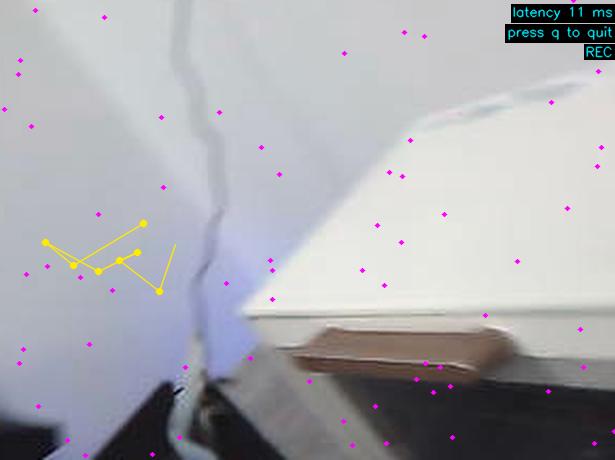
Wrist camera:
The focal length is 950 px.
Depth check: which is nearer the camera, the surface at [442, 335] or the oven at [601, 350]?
the oven at [601, 350]
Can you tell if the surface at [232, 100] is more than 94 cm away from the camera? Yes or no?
yes
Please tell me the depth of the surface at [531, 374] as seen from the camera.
41.6 cm
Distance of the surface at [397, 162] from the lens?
65.1 cm
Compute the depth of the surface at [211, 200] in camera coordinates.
138.8 cm
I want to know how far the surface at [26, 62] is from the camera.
132.4 cm
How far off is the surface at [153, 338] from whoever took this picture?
139.9 cm
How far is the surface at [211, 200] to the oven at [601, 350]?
105.0 cm
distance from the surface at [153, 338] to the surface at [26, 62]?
44.2 cm
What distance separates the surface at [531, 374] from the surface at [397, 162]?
26.0 cm
